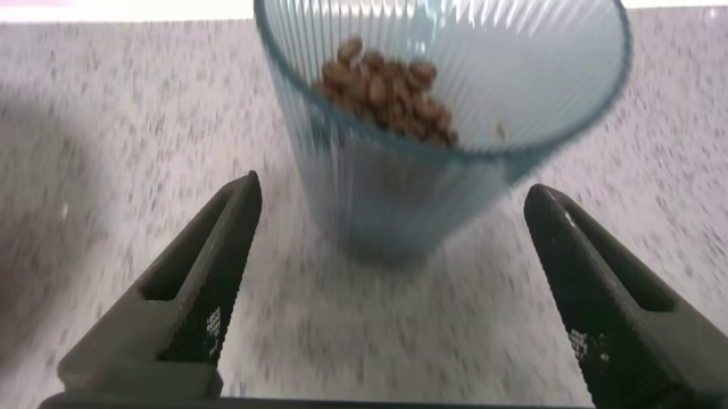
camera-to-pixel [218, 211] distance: 4 in
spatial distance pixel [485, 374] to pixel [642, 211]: 5 in
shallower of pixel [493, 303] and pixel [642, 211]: pixel [493, 303]
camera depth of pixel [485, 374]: 6 in
